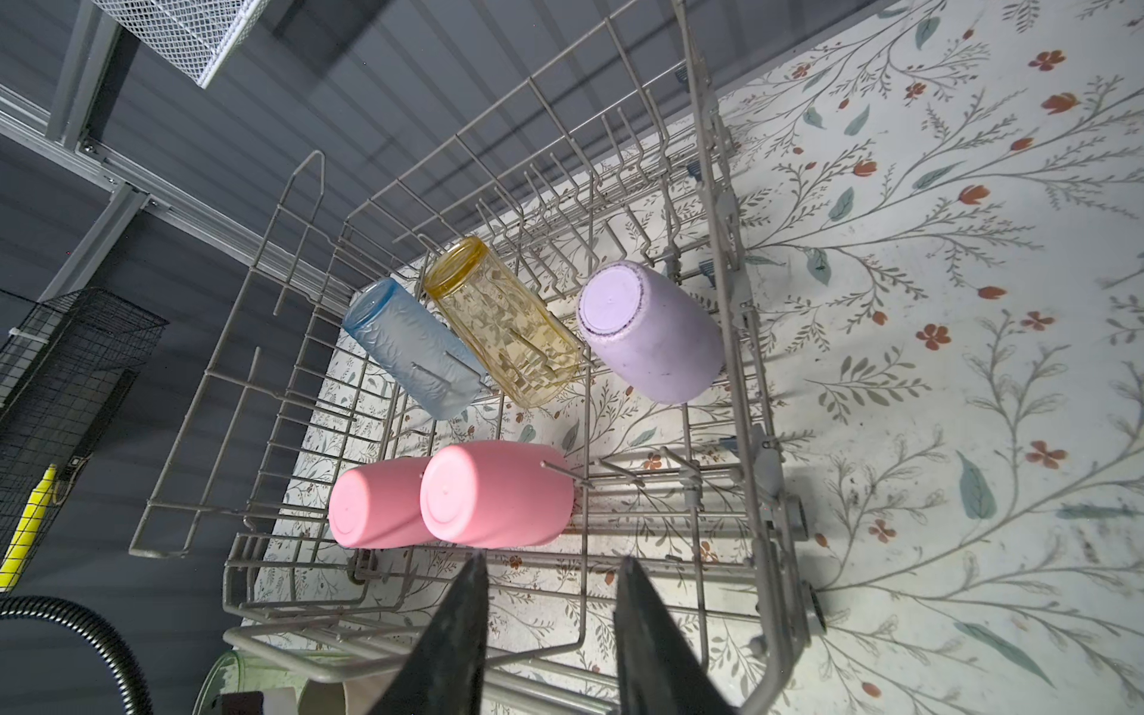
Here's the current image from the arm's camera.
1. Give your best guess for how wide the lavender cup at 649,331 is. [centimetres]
6.5 cm
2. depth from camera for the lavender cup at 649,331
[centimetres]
23.7 cm
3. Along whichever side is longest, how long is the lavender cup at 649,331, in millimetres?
112 mm
